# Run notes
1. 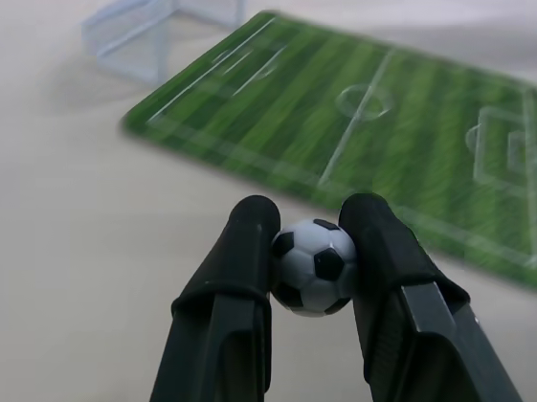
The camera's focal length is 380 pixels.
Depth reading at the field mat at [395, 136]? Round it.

22 centimeters

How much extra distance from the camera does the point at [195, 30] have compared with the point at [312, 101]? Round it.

6 centimeters

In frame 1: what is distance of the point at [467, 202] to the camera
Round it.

19 centimeters

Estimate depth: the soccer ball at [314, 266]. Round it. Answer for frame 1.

8 centimeters

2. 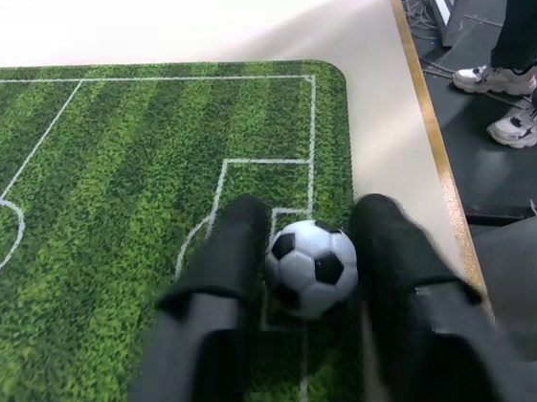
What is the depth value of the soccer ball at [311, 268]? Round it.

8 centimeters

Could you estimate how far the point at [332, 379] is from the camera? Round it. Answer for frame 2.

9 centimeters

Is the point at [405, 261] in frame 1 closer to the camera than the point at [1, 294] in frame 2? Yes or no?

yes

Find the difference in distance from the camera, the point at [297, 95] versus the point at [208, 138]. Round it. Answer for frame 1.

3 centimeters

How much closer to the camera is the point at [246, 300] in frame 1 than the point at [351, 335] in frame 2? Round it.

3 centimeters

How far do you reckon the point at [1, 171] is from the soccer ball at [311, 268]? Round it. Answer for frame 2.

13 centimeters

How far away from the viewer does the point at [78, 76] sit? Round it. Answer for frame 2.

18 centimeters

